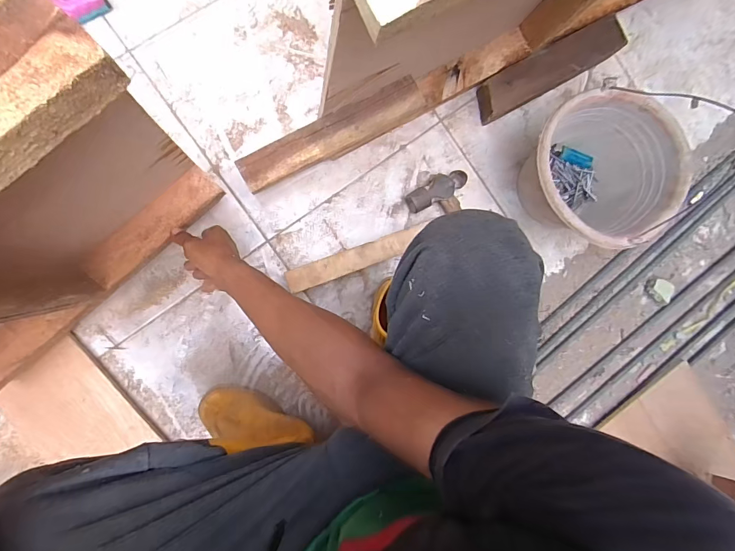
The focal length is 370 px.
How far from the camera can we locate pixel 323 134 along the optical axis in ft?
1.966

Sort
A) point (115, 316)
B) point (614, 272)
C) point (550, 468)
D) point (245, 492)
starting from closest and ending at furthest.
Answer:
point (550, 468) < point (245, 492) < point (115, 316) < point (614, 272)

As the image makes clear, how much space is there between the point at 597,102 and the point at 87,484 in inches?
31.79

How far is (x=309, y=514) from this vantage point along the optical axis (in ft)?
1.248

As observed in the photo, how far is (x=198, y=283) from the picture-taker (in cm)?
64.2

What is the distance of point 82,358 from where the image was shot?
597mm

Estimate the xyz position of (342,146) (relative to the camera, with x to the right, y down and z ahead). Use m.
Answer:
(-0.042, -0.214, 0.610)

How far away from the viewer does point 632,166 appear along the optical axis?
678 millimetres

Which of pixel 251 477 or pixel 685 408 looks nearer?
pixel 251 477

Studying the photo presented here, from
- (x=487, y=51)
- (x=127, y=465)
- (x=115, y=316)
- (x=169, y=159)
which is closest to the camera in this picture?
(x=127, y=465)

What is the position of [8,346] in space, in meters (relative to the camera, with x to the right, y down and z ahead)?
(-0.507, 0.100, 0.514)

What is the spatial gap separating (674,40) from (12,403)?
142.5cm

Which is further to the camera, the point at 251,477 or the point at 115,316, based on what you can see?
the point at 115,316

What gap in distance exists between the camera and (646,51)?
31.46 inches

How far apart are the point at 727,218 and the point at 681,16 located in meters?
0.448

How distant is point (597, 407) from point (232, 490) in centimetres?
70.9

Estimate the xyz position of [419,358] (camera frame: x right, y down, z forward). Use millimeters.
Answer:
(48, 77, 350)

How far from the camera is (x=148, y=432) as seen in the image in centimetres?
62.3

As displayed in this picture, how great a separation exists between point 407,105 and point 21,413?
79.7 centimetres

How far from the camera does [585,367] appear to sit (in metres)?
0.755

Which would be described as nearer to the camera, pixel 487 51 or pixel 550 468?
pixel 550 468

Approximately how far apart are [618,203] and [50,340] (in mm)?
958

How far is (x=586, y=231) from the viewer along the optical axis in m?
0.581
